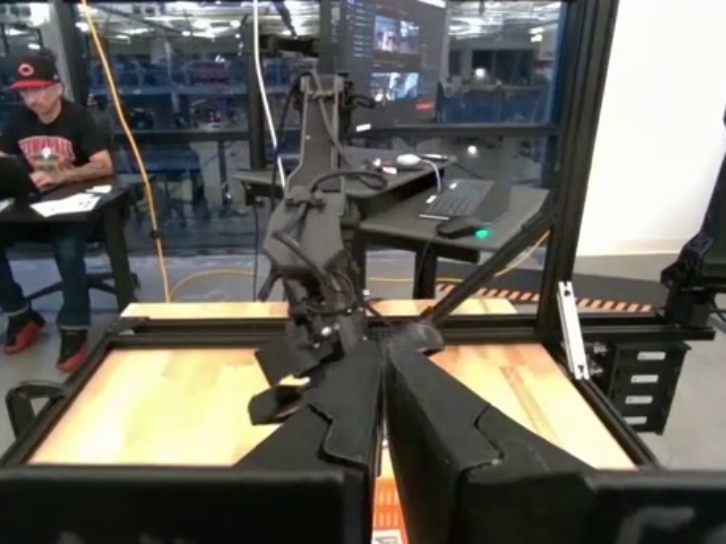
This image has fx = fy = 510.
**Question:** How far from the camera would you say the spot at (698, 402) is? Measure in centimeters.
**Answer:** about 210.2 centimeters

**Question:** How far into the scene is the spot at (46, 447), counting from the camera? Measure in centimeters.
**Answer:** about 57.9 centimeters

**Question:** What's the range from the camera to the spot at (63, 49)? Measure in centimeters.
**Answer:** about 295.3 centimeters

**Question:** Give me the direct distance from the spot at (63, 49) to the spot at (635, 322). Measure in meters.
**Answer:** about 3.387 meters

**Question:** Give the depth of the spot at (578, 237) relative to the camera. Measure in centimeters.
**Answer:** about 73.6 centimeters

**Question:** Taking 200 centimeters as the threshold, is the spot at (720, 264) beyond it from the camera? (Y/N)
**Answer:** N

